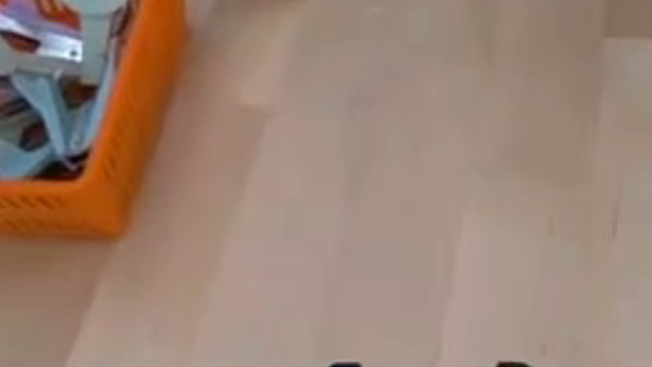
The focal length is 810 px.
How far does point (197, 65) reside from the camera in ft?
1.30

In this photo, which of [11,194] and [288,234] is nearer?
[11,194]

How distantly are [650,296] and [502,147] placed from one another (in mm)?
88

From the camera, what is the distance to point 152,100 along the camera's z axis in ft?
1.18

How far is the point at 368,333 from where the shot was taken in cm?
30.2

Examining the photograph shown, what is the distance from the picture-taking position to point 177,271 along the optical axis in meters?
0.33

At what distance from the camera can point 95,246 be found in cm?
34.3

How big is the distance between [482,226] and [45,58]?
20.8cm

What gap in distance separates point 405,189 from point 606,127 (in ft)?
0.29

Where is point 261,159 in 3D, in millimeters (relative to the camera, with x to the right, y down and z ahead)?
(-28, -10, 357)

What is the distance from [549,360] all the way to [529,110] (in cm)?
11.7

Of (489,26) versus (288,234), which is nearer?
(288,234)

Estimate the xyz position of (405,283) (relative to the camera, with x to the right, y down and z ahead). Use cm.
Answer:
(3.1, 4.0, 31.2)

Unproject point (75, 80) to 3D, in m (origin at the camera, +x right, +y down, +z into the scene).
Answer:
(-0.113, -0.046, 0.373)

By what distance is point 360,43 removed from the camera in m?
0.39

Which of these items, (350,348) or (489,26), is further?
(489,26)

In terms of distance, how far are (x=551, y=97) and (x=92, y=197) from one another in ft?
0.65

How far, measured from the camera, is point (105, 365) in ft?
1.02

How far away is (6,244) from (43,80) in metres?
0.07

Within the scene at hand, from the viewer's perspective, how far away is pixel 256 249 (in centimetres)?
33.1

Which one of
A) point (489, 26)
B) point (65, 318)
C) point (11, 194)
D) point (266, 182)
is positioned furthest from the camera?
point (489, 26)

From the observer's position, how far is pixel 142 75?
344 mm

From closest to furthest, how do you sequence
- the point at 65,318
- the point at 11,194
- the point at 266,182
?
1. the point at 11,194
2. the point at 65,318
3. the point at 266,182
